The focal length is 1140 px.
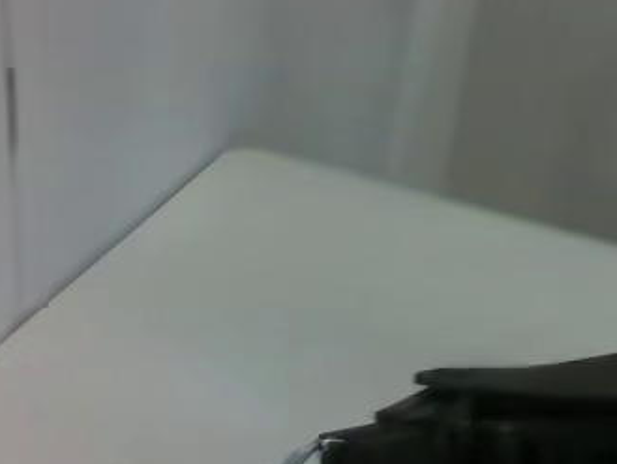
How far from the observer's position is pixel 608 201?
144.4cm

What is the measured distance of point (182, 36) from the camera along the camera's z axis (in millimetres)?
683

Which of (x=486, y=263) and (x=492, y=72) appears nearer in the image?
(x=486, y=263)

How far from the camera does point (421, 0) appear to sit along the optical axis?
117.4 centimetres

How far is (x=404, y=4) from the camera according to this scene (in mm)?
1118

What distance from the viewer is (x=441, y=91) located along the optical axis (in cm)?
138.6

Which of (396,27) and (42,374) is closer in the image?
(42,374)

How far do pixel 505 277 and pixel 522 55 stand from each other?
75.2 centimetres

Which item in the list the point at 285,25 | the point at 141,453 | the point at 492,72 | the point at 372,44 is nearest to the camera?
the point at 141,453

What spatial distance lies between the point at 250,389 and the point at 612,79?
3.055ft

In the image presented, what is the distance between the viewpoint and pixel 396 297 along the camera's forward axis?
67.0cm

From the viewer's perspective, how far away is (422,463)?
0.971ft

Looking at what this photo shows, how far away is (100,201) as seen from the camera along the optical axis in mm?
644

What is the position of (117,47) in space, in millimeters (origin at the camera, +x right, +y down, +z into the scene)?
(-99, -96, 613)

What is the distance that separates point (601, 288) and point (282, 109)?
11.66 inches

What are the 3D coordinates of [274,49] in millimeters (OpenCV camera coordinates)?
(-24, -130, 829)

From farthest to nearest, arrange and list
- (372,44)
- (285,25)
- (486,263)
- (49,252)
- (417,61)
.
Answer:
(417,61)
(372,44)
(285,25)
(486,263)
(49,252)

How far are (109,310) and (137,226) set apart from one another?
3.50 inches

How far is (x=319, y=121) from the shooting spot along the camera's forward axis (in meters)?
0.973

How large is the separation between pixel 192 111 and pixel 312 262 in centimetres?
12.3

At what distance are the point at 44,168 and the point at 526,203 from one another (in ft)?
3.278

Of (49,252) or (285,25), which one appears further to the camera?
(285,25)

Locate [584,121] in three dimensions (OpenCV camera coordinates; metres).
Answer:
(0.343, -0.138, 1.411)
